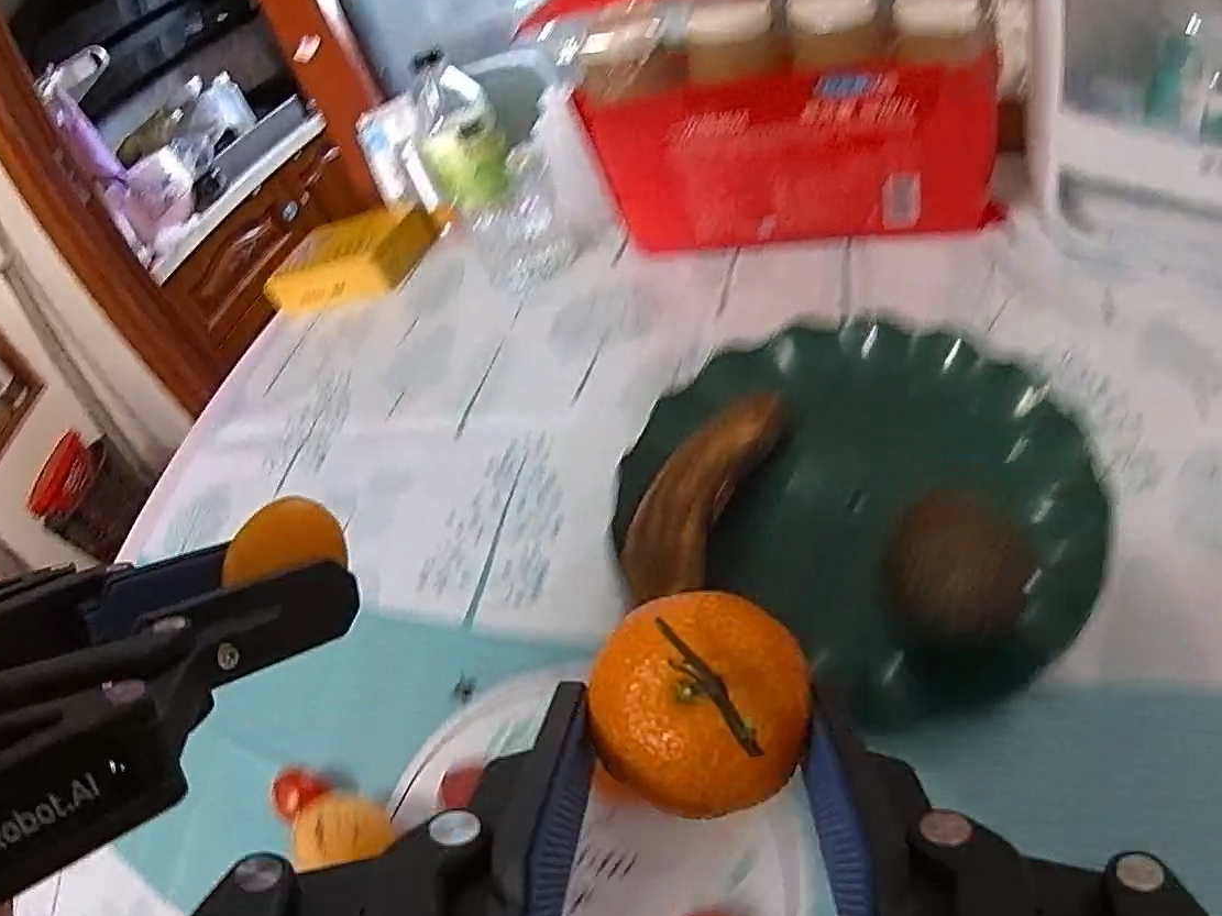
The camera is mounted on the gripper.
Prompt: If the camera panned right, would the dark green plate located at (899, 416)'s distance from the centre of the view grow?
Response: No.

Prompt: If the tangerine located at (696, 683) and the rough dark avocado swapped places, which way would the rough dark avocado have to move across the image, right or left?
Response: Left.

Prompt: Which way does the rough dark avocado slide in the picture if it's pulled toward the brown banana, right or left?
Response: Left.

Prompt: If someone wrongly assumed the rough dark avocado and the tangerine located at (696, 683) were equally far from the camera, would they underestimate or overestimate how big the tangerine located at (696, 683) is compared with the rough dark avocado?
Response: Overestimate.

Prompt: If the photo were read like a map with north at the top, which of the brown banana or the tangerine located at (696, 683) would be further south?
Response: The tangerine.

